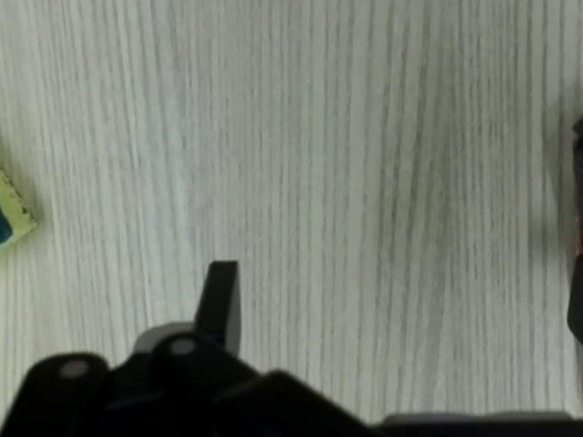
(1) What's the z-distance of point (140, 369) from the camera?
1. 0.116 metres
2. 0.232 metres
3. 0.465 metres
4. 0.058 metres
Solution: 1
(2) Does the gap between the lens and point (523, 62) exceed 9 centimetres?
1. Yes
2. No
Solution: 1
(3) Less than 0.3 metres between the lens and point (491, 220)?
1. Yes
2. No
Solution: 1
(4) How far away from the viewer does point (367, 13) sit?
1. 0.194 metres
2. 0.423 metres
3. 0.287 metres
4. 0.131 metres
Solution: 1
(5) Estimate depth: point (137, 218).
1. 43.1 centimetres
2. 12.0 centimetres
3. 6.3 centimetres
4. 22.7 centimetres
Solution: 4
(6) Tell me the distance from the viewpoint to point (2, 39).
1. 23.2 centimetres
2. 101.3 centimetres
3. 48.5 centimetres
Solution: 1
